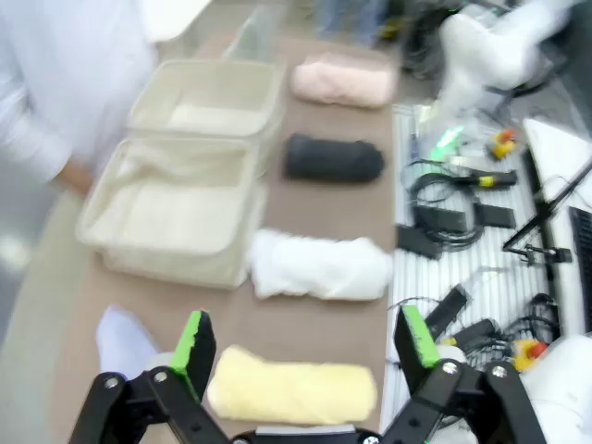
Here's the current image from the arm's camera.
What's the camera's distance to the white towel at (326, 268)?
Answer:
0.522 meters
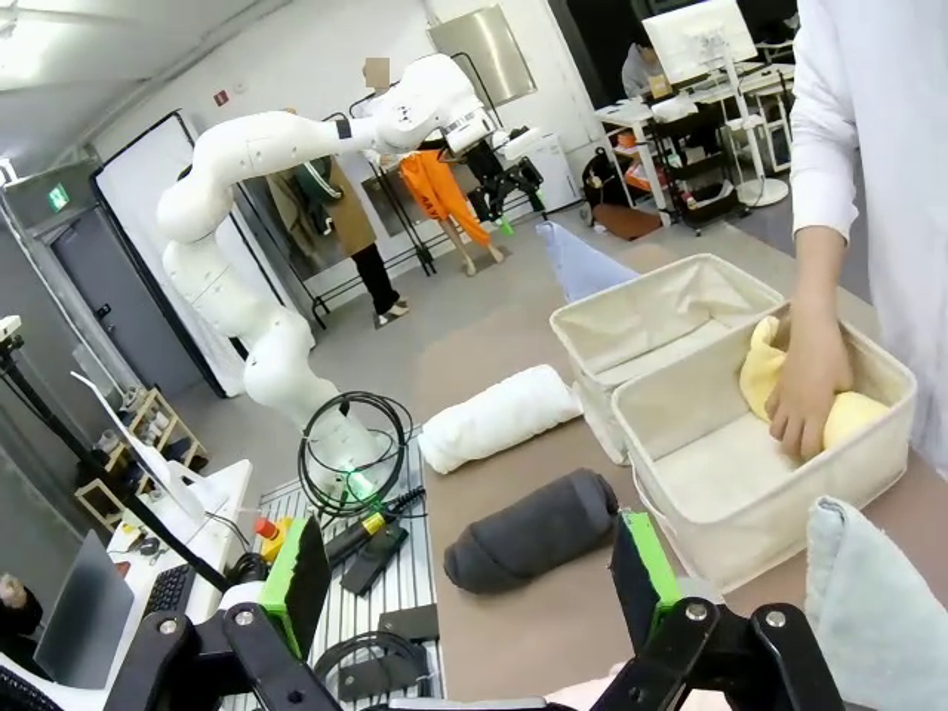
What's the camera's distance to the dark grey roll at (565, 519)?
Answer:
0.570 meters
